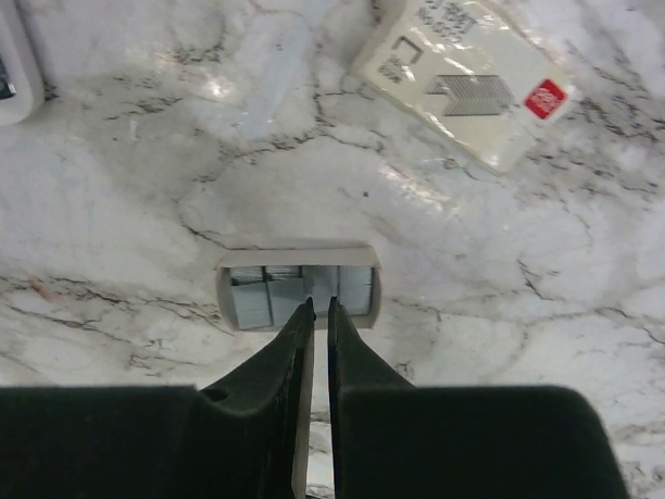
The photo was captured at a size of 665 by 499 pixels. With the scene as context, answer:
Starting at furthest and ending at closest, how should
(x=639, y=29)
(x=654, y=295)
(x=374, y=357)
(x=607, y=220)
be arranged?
(x=654, y=295), (x=607, y=220), (x=639, y=29), (x=374, y=357)

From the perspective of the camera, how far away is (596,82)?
0.13 m

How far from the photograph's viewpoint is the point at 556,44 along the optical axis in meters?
0.12

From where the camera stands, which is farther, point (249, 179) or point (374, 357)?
point (249, 179)

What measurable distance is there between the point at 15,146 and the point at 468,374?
0.654 feet

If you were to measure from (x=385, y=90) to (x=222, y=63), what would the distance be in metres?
0.05

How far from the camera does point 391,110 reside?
13.1 cm

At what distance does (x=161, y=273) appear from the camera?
0.16 meters

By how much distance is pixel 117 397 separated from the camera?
0.112ft

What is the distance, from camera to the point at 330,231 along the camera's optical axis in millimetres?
154

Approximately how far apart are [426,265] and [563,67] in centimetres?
7.8

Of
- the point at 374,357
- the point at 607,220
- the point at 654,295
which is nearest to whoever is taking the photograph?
the point at 374,357

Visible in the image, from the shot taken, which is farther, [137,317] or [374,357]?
[137,317]

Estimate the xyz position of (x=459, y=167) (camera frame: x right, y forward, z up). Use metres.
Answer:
(0.042, 0.142, 0.027)

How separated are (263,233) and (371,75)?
0.07 m

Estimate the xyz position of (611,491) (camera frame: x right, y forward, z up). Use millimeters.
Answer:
(19, 29, -17)

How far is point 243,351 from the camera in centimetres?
18.9

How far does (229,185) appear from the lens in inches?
5.66

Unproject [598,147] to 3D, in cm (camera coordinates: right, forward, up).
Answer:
(8.7, 13.8, 3.4)

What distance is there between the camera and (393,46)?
10.5cm

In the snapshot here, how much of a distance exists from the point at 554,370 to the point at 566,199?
9.4 cm

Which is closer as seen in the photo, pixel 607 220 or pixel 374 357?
pixel 374 357

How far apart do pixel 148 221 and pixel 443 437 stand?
142 millimetres
